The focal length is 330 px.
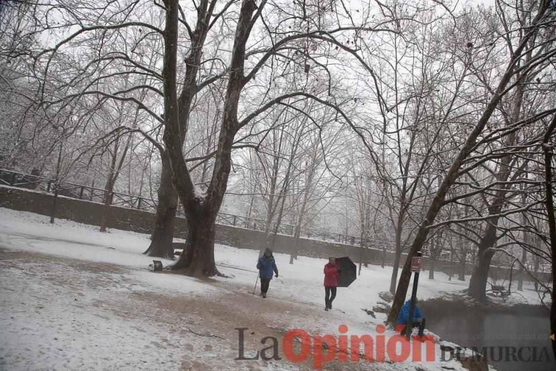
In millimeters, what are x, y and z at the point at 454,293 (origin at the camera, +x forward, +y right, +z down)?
(18703, 9881, 6069)

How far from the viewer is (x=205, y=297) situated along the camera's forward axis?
6934 mm

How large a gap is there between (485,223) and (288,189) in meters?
12.2

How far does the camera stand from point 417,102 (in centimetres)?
1183

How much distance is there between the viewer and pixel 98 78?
805cm

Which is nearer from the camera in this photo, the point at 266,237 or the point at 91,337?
the point at 91,337

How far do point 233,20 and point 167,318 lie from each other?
8.73 m

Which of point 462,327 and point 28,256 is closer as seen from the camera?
point 28,256

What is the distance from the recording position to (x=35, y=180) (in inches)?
723

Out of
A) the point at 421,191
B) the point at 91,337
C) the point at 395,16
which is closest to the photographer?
the point at 91,337

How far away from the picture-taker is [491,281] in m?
28.8

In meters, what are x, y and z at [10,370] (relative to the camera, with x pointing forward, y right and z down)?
(2.81, -2.25, 1.55)

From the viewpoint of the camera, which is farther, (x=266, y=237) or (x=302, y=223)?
(x=302, y=223)

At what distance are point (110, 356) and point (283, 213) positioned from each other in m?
17.3

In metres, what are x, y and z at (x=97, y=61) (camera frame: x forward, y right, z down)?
(7.88, -4.25, -2.92)

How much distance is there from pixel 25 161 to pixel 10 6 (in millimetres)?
13119

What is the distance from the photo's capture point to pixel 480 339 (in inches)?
477

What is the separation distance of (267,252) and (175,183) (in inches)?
123

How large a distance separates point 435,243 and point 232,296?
1811cm

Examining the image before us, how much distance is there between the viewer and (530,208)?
673cm

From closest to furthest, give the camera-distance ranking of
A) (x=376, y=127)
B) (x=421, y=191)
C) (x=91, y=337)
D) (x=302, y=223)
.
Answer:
(x=91, y=337)
(x=376, y=127)
(x=421, y=191)
(x=302, y=223)

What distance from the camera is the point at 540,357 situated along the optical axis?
1121 centimetres

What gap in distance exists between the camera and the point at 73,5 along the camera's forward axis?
21.1 ft
